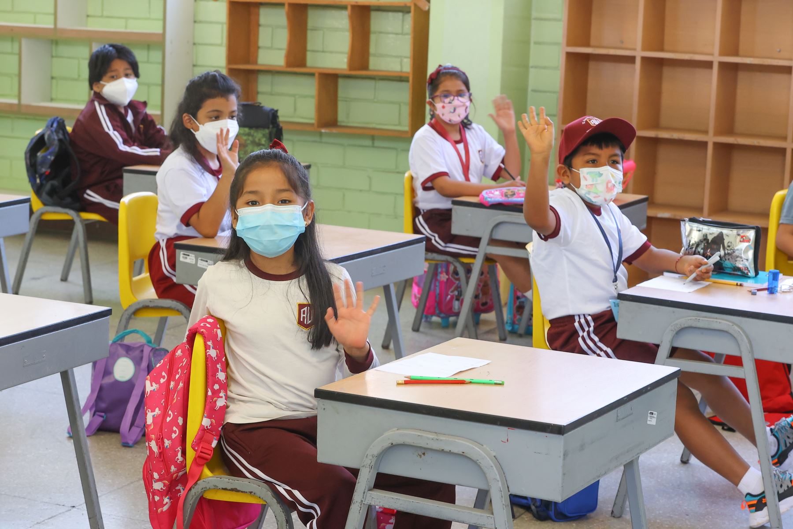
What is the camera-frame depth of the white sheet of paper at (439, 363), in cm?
202.7
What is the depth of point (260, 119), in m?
5.461
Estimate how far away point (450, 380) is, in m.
1.909
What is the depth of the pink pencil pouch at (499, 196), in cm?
427.3
